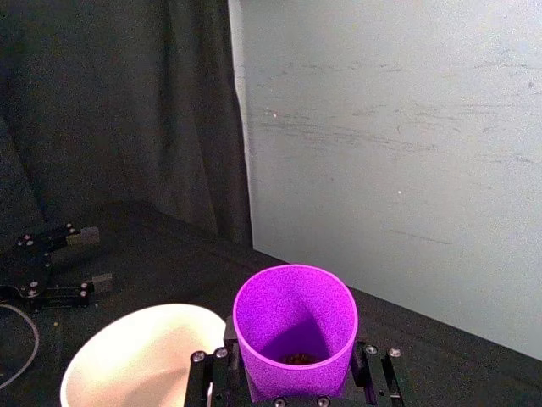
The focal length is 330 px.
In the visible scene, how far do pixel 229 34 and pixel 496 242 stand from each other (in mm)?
726

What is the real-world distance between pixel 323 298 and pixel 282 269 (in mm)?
23

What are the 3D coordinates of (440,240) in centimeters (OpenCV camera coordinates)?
(34.0, 7.3, 66.2)

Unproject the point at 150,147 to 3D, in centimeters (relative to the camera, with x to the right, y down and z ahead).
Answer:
(-30.1, -14.1, 83.6)

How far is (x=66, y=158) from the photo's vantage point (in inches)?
29.23

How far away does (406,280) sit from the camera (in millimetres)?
737

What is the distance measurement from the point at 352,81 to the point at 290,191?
310 millimetres

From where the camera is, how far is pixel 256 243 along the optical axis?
102.1 centimetres

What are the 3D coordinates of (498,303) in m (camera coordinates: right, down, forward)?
(0.437, 0.192, 0.633)

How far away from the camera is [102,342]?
0.30m

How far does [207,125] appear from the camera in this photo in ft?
2.80

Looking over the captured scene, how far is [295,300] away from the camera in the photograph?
16.3 centimetres

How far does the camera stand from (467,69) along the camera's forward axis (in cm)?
54.4

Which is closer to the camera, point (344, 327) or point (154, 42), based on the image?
point (344, 327)

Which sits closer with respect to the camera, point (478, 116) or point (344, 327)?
point (344, 327)

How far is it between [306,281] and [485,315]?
2.201ft

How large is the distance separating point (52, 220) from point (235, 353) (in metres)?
0.79

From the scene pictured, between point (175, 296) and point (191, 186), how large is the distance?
0.47 metres

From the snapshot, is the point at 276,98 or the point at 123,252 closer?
the point at 123,252

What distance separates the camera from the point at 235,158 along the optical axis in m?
0.87

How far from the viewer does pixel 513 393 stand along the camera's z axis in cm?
31.1

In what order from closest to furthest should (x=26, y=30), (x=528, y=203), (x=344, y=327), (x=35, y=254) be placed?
(x=344, y=327), (x=35, y=254), (x=528, y=203), (x=26, y=30)

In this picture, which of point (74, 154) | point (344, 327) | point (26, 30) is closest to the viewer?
point (344, 327)
